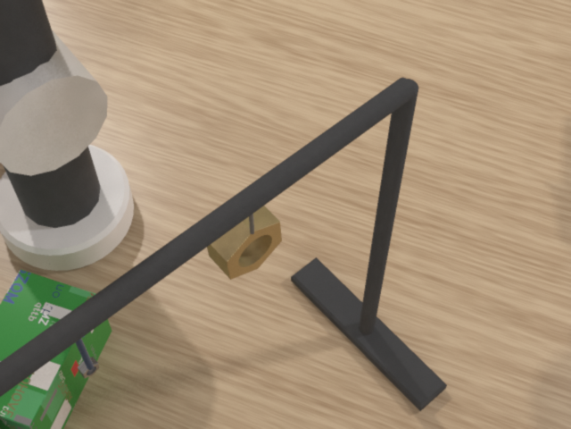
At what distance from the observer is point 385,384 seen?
0.762 meters

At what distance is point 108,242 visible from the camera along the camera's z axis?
0.813m

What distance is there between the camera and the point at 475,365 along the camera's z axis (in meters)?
0.771

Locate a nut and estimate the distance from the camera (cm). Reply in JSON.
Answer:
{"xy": [240, 239], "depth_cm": 50.3}

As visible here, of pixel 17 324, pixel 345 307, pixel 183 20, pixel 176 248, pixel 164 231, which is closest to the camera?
pixel 176 248

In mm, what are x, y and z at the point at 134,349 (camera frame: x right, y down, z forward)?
(-129, 114, 780)

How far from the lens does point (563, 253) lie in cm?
82.9

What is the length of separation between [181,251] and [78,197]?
35.6 centimetres

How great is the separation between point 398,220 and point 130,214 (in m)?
0.246

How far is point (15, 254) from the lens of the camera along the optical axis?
0.821 m

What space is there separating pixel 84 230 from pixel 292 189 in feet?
0.648

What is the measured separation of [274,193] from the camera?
0.474 meters

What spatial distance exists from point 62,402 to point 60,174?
0.597ft

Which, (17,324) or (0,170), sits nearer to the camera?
(17,324)

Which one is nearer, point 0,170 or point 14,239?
point 14,239

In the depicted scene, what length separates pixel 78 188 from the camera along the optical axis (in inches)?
30.45

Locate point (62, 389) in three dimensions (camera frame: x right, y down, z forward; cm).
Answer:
(-17.4, 13.6, 71.3)

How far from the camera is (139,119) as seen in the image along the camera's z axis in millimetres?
913
